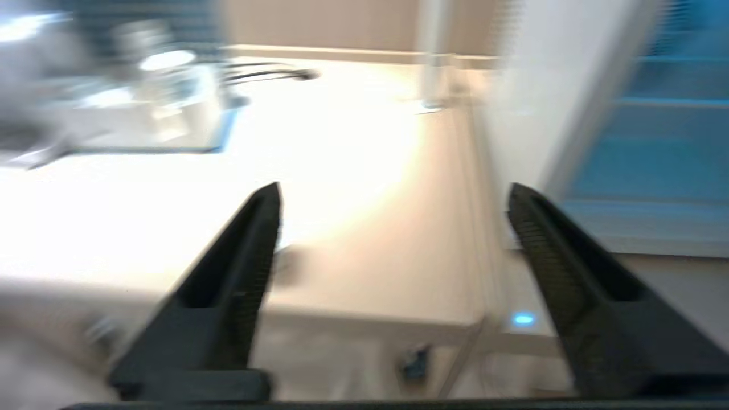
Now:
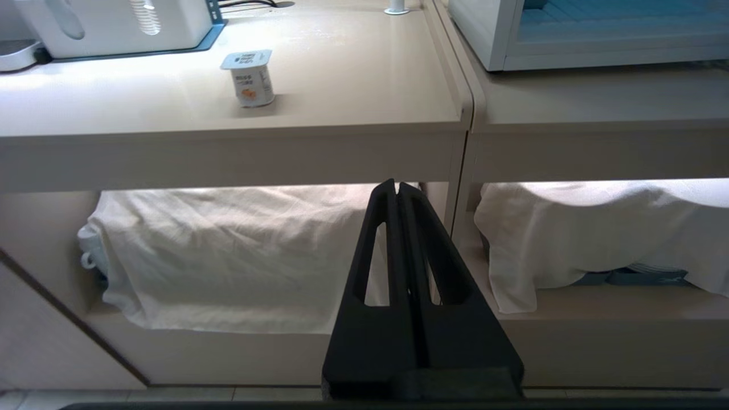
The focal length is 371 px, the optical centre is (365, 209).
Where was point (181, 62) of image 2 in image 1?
[203, 172]
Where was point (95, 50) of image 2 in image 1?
[120, 145]
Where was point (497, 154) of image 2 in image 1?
[504, 346]
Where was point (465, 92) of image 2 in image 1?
[479, 299]
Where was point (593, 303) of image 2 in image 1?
out of view
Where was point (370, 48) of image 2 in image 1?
[393, 179]
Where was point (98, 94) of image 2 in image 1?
[121, 217]
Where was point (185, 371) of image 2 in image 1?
out of view
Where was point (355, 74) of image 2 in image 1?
[374, 225]
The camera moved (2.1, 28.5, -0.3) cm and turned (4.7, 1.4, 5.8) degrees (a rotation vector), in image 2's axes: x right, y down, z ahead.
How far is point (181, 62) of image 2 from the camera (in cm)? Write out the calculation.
Same point in image 1: (203, 172)
Lens distortion: small
With the camera's turn undone = (203, 172) rotated by (-4.7, -1.4, -5.8) degrees = (191, 219)
Disparity in y = 219 - 62 = 157 px
Pixels from centre = 219 - 209 = 10 px
Depth = (focal length * move down - pixels from centre * move ahead) / disparity = (371 * 28.5 - 10 * (-0.3)) / 157 = (10573.5 - (-3)) / 157 = 10576.5 / 157 = 67.4 cm
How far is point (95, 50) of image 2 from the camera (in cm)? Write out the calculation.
Same point in image 1: (120, 145)
Lens distortion: small
With the camera's turn undone = (120, 145) rotated by (-4.7, -1.4, -5.8) degrees = (105, 201)
Disparity in y = 201 - 50 = 151 px
Pixels from centre = 201 - 209 = -8 px
Depth = (focal length * move down - pixels from centre * move ahead) / disparity = (371 * 28.5 - (-8) * (-0.3)) / 151 = (10573.5 - 2.4) / 151 = 10571.1 / 151 = 70.0 cm
